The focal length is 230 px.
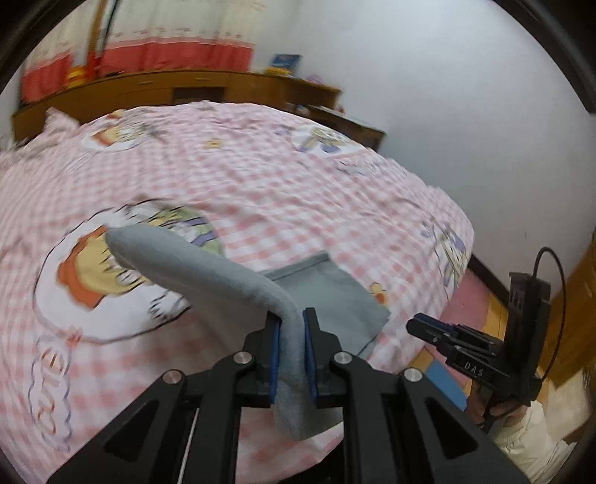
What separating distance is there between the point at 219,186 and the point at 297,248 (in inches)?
8.20

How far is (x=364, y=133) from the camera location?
154.2cm

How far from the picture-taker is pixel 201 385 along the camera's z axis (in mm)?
64

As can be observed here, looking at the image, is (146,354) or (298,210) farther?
(298,210)

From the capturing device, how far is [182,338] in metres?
0.214

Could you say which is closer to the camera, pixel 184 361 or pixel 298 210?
pixel 184 361

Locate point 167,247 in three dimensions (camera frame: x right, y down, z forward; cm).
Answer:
(-6.4, -0.4, 10.9)

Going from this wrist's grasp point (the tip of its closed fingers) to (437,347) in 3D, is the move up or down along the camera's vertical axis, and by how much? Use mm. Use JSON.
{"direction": "down", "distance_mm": 56}

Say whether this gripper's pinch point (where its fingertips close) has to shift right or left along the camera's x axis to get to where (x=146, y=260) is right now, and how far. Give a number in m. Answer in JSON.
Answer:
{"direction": "left", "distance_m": 0.078}

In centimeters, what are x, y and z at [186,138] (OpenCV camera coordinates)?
(-29.4, -33.4, 54.8)

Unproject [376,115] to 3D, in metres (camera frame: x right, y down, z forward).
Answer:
(0.792, -1.252, 1.662)

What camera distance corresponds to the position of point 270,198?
1.473 ft

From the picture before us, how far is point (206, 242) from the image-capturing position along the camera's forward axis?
0.333 m

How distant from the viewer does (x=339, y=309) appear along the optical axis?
0.280 meters

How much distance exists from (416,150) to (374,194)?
1.464m

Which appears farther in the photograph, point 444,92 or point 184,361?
point 444,92

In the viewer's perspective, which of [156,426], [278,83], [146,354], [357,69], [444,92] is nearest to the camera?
[156,426]

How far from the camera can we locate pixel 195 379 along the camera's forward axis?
0.066 metres

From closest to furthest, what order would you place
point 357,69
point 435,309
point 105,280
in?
point 105,280
point 435,309
point 357,69

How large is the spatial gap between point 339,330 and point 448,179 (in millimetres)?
1766

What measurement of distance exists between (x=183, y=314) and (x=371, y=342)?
0.233 m

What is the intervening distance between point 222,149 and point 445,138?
1.681 metres

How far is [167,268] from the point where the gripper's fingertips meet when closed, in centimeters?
7.3

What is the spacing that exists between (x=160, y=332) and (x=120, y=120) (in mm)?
1119

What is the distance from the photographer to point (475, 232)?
133.2cm

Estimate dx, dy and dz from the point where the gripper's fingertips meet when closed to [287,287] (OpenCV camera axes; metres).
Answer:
(-0.002, 0.006, 0.151)

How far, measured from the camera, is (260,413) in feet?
0.619
